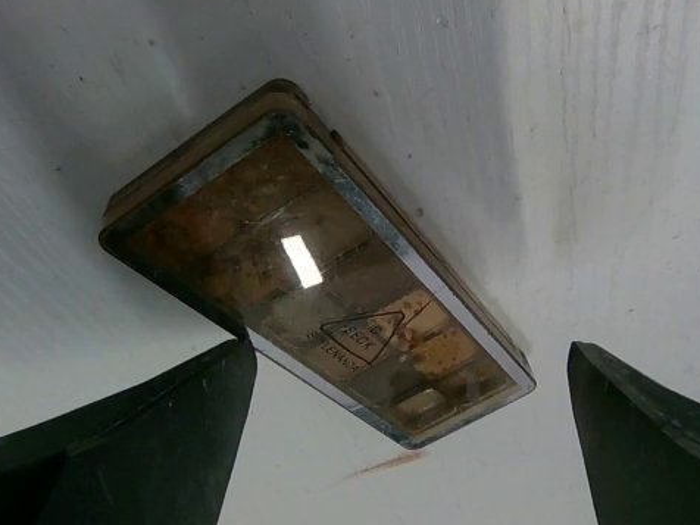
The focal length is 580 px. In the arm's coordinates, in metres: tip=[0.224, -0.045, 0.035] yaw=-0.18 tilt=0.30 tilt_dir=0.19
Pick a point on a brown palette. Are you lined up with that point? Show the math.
Brown palette: at (312, 266)
Spot straight below the gripper: (395, 307)
Offset right in the picture ≈ -0.019 m
Offset up in the picture ≈ 0.020 m
Picture right, in the arm's axes = (cos(yaw), sin(yaw)) = (cos(-0.18), sin(-0.18)) = (0.984, -0.179)
Picture up, in the arm's axes = (-sin(yaw), cos(yaw)) = (0.179, 0.984)
Move = offset right × picture right + offset up × picture up = -0.019 × (0.984, -0.179) + 0.020 × (0.179, 0.984) = (-0.015, 0.023) m
New position = tip + move = (0.224, -0.045) + (-0.015, 0.023) = (0.209, -0.022) m
Distance to move = √((-0.015)² + 0.023²) = 0.027 m
Lined up (within 0.02 m)? 0.027 ≥ 0.02, so no
